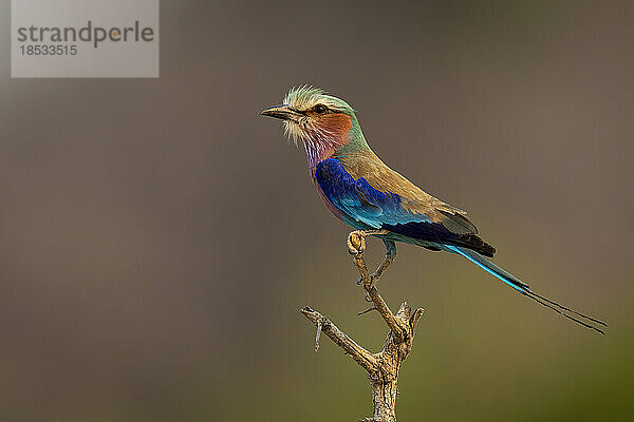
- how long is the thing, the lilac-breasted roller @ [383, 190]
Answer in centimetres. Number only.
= 34.5
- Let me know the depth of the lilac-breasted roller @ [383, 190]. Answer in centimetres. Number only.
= 98.0
